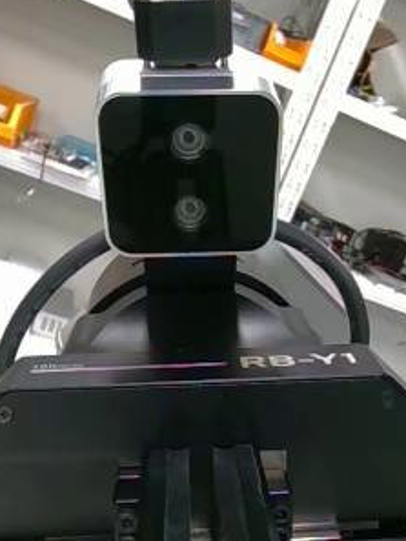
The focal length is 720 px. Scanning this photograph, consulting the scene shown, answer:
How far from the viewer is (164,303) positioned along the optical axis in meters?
0.222

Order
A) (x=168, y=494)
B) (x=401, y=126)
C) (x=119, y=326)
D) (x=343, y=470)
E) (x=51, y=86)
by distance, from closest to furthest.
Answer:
(x=168, y=494) → (x=343, y=470) → (x=119, y=326) → (x=401, y=126) → (x=51, y=86)

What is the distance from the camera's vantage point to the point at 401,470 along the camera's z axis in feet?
0.559

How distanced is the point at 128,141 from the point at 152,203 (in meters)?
0.016

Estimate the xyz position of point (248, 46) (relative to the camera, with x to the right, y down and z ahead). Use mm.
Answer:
(153, -729, 2463)

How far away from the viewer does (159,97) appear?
0.165 metres

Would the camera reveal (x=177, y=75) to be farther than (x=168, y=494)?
Yes

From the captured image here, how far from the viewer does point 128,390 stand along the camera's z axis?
0.165 meters

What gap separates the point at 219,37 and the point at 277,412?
0.088 meters

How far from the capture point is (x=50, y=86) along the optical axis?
9.336 feet

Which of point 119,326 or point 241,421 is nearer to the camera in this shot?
point 241,421

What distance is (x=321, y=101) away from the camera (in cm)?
250.5

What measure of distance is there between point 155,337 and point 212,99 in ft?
0.219

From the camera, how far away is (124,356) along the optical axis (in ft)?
0.608

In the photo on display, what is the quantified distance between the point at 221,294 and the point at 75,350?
0.051m

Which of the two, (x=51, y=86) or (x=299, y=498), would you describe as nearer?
(x=299, y=498)

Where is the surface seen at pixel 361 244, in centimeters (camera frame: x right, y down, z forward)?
(65.5, -9.9, 296.8)

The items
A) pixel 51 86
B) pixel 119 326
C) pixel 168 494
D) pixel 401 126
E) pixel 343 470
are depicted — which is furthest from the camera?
pixel 51 86

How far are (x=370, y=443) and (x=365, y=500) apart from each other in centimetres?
1.6

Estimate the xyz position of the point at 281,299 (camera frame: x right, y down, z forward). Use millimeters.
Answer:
(26, 10, 238)

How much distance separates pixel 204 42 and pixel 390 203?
3.017 metres

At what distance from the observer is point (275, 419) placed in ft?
0.547

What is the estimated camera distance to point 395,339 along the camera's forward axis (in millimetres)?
3193
